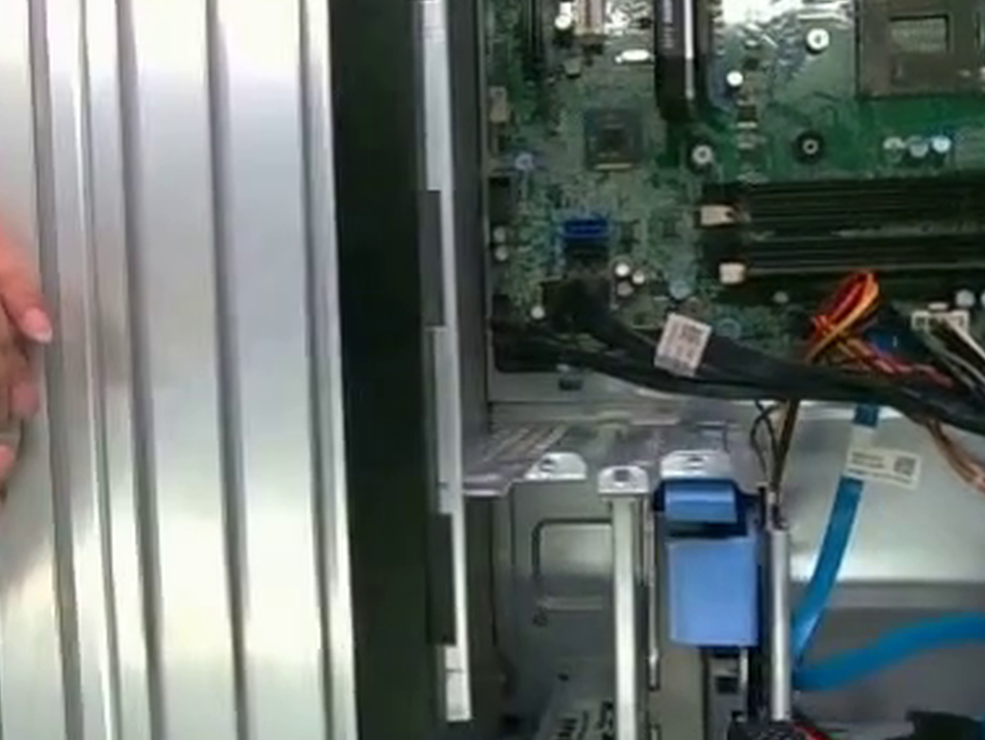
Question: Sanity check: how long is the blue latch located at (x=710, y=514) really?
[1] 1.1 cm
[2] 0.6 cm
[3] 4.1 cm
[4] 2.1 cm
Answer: [3]

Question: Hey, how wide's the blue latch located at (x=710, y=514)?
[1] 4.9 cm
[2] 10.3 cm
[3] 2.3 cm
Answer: [3]

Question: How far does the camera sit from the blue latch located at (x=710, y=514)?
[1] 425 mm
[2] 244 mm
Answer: [2]

